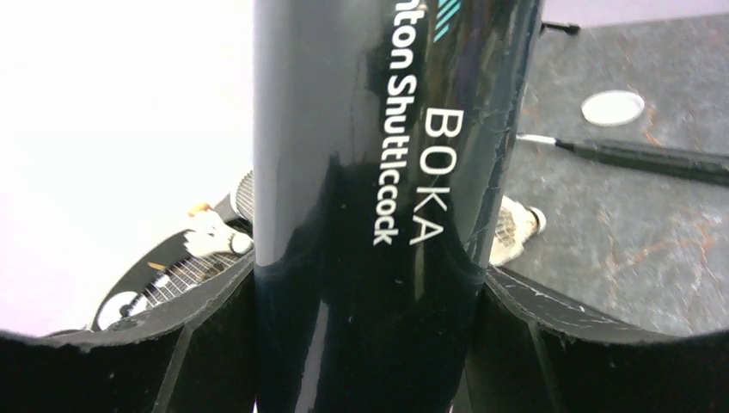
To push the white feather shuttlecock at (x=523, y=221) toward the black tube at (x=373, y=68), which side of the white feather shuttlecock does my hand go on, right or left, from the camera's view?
Right.
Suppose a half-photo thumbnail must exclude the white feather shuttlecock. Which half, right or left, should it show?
Left.
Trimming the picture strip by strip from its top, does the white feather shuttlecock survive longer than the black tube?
Yes.
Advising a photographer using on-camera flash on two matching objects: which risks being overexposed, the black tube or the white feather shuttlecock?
The black tube.
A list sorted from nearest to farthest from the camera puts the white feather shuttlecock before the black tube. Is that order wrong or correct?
Wrong.
